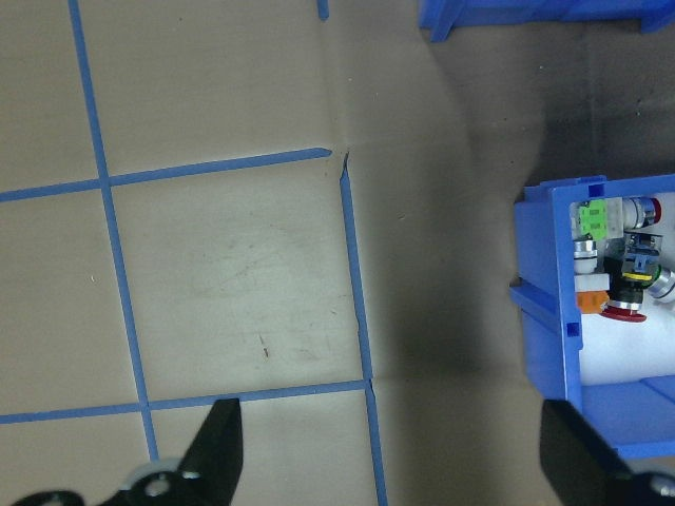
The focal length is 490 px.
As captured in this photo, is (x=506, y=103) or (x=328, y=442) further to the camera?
(x=328, y=442)

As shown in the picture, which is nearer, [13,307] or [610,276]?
[610,276]

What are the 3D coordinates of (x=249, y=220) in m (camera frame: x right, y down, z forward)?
(-0.092, -0.033, 0.488)

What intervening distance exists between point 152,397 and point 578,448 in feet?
1.604

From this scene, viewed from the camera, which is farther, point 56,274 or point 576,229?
point 56,274

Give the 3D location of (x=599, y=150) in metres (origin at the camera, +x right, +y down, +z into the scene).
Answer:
(0.242, -0.097, 0.459)

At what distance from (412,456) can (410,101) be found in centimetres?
35.9

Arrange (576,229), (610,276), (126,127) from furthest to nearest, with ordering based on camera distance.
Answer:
(126,127) > (610,276) > (576,229)

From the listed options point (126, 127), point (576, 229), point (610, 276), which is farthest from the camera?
point (126, 127)

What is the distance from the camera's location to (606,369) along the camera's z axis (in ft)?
1.558

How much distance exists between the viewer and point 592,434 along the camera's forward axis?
0.389 ft

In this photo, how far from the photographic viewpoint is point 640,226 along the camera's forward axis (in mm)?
412

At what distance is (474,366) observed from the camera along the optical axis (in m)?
0.492

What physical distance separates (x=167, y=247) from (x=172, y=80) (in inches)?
6.46

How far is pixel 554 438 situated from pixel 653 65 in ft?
1.475

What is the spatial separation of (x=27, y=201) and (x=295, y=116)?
290mm

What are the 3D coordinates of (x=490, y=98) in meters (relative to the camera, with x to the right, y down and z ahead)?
(0.140, -0.146, 0.459)

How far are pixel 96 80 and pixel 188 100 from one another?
0.308 feet

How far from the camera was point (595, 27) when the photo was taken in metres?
0.446

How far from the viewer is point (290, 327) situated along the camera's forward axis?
498mm

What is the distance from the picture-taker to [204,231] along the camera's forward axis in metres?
0.492

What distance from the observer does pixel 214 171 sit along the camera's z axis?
0.484 m

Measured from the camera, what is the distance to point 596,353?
474 millimetres
